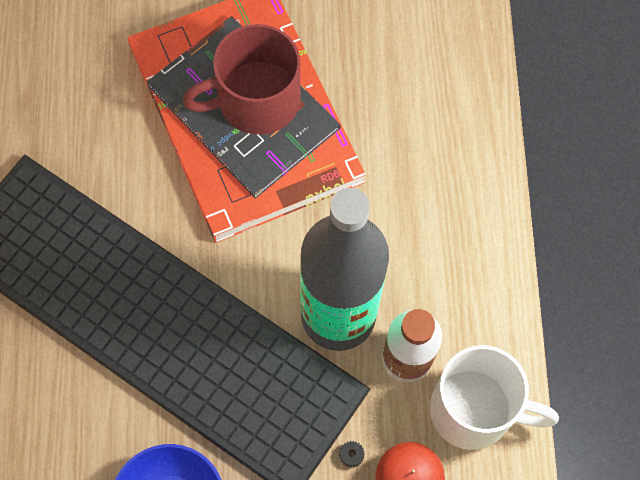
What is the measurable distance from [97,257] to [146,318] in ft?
0.273

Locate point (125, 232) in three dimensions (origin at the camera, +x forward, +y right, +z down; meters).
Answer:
(1.188, -0.198, -0.008)

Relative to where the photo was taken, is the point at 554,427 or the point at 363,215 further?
the point at 554,427

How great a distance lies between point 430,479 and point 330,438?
10.9 cm

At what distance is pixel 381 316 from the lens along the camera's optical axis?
1.177 m

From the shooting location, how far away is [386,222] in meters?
1.211

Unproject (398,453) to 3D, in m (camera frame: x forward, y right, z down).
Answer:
(1.079, 0.072, 0.197)

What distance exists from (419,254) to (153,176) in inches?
11.38

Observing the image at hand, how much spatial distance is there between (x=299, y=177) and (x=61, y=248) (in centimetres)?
25.1

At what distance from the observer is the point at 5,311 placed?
1173mm

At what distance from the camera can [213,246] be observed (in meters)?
1.199

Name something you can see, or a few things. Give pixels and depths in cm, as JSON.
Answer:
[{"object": "keyboard", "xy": [169, 329], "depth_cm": 115.5}, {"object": "mug", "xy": [253, 75], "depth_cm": 122.5}]

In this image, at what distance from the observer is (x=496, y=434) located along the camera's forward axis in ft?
3.495

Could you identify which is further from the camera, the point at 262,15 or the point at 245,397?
the point at 262,15

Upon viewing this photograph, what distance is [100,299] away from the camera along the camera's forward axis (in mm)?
1161

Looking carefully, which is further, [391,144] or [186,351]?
[391,144]

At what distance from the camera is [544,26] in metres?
2.148

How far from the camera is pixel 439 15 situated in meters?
1.294
